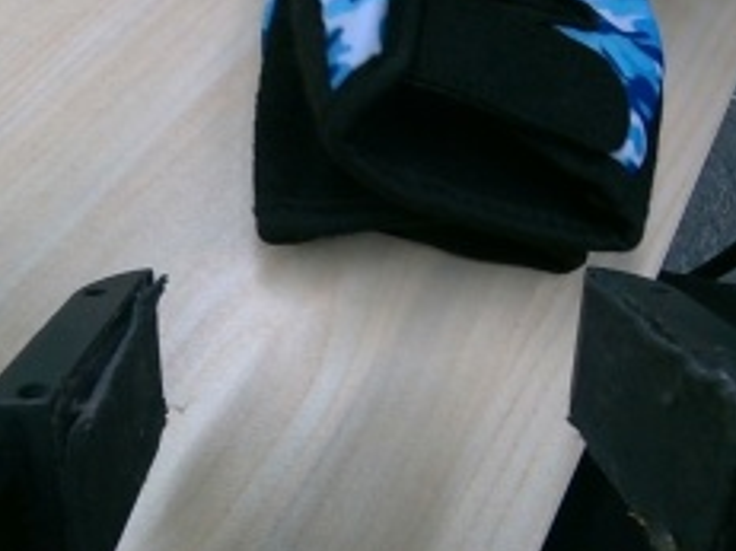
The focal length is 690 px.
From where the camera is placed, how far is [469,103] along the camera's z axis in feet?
0.425

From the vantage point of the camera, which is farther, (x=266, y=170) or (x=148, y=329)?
(x=266, y=170)

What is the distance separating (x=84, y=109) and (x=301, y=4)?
5.6 centimetres

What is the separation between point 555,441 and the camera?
134 mm

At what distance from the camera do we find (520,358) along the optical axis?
14.1 cm

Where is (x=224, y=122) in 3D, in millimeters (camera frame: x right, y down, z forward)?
(-34, -36, 160)

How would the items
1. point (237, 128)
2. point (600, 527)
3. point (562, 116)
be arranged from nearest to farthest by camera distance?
point (562, 116)
point (237, 128)
point (600, 527)

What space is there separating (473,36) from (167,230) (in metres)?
0.073

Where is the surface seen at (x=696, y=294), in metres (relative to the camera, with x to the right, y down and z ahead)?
(0.130, 0.007, 0.284)

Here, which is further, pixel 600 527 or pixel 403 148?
pixel 600 527

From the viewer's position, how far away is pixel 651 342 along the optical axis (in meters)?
0.081

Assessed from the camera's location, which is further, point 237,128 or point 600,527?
point 600,527

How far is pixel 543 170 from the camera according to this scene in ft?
0.454

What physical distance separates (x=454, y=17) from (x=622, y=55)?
37mm

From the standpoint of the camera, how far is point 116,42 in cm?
16.8

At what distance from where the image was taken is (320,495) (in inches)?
4.85

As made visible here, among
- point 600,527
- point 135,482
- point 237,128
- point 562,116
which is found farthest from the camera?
point 600,527

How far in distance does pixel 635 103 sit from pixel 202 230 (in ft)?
0.299

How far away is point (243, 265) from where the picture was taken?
0.469 ft

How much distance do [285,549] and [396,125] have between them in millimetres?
80

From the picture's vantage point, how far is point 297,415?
0.425ft

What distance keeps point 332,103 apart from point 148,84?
58 mm

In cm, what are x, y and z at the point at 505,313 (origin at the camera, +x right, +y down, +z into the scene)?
(2.8, 0.8, 14.6)
